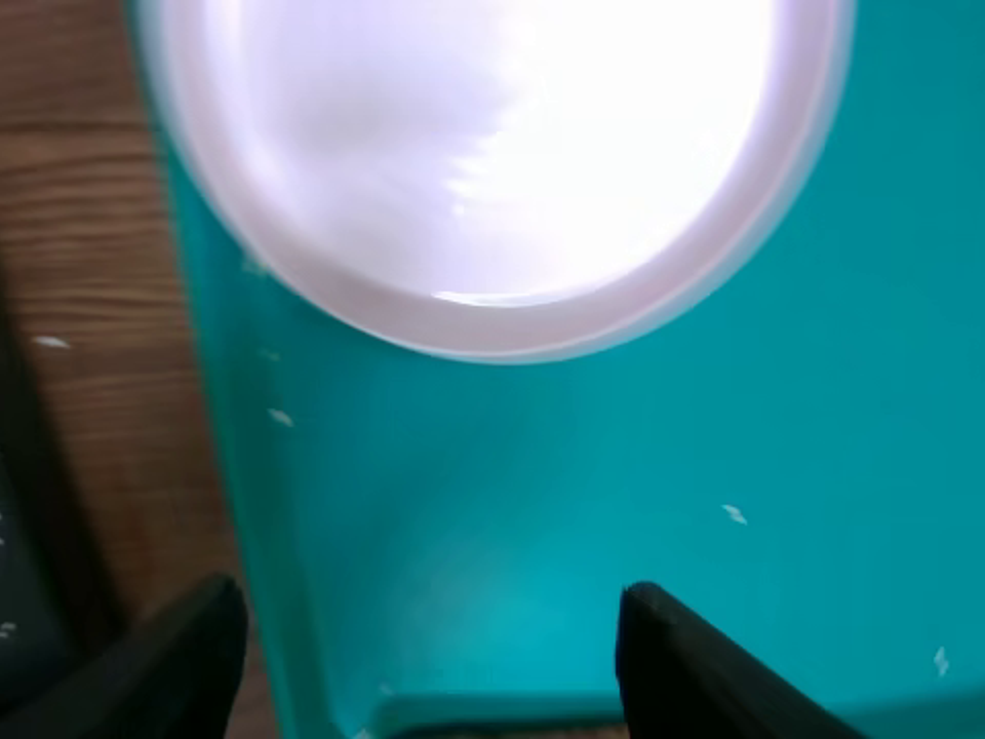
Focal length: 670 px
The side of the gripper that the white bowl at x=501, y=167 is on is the right.
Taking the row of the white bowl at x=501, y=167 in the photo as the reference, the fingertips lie below it.
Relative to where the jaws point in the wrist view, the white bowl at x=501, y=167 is 3.9cm up.
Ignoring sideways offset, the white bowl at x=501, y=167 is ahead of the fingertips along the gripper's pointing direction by 13.7cm.
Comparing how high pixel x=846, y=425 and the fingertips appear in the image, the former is higher.
